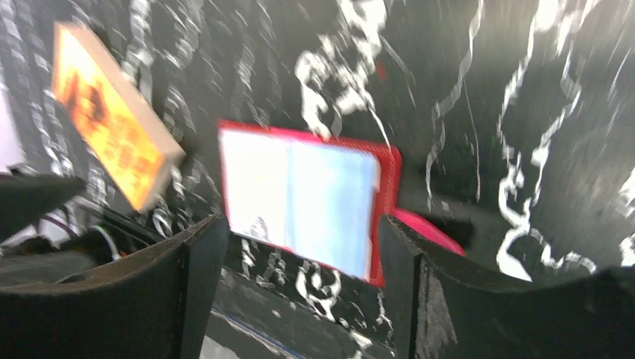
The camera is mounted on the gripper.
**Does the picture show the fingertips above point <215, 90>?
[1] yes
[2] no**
[2] no

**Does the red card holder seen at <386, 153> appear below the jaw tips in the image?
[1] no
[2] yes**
[1] no

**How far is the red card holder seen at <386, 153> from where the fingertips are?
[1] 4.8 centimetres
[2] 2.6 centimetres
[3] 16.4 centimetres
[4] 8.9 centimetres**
[4] 8.9 centimetres

